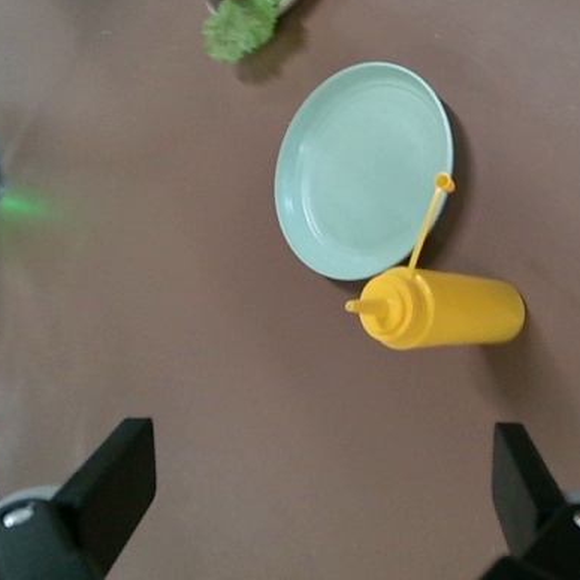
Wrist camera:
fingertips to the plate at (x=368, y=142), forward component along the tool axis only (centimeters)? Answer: ~38.5 centimeters
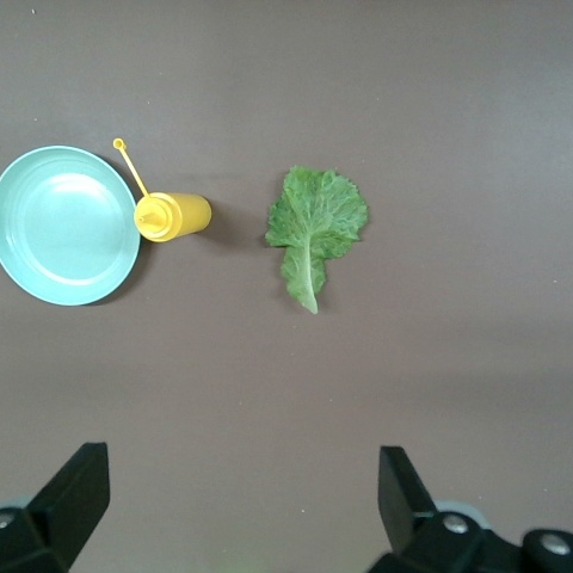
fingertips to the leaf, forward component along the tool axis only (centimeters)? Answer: ~40.7 centimeters
